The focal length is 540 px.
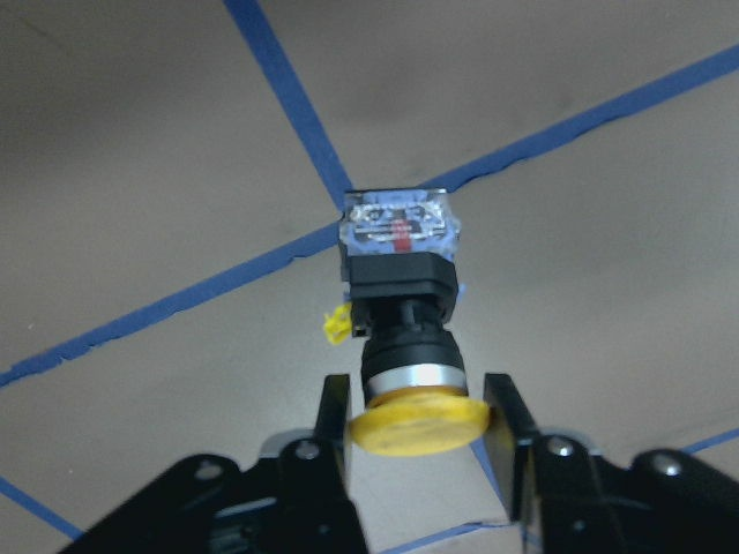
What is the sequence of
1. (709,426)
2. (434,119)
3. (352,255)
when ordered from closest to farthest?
(352,255)
(434,119)
(709,426)

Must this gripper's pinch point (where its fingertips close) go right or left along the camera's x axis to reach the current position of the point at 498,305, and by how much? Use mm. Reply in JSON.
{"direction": "right", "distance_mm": 42}

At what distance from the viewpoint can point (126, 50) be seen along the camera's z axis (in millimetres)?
167

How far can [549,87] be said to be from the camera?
18.5 centimetres

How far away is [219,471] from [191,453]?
0.201 m

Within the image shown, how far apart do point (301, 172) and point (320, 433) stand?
105 mm

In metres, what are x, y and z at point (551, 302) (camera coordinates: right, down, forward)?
(0.077, 0.013, 0.243)

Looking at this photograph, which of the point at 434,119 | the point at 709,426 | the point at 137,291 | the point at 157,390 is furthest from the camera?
the point at 709,426

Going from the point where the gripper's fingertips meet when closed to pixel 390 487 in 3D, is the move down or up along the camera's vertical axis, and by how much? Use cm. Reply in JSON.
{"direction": "down", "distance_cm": 8.7}

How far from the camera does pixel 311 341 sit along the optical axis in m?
0.245

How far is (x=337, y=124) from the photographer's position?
0.186 metres

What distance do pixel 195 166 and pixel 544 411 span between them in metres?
0.213

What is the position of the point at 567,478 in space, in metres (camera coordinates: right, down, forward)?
(0.035, 0.038, 0.100)

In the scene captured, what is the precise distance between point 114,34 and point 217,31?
0.031 m

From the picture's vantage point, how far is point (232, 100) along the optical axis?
179 millimetres

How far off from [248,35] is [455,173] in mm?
85

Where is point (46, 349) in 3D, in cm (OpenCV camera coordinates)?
(-14.5, 3.2, 23.5)

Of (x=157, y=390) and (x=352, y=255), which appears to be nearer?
(x=352, y=255)

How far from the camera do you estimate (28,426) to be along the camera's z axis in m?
0.264

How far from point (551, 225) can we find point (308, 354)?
0.121 metres

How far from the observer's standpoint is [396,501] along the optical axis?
1.077 ft

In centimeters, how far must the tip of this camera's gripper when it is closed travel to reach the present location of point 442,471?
17.4

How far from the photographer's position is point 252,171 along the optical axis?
0.194 meters

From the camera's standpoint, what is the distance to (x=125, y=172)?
19.0 centimetres

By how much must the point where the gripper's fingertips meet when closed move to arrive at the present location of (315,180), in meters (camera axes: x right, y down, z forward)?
(-0.035, -0.073, 0.039)

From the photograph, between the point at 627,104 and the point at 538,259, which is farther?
the point at 538,259

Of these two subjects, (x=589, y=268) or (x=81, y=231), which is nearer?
(x=81, y=231)
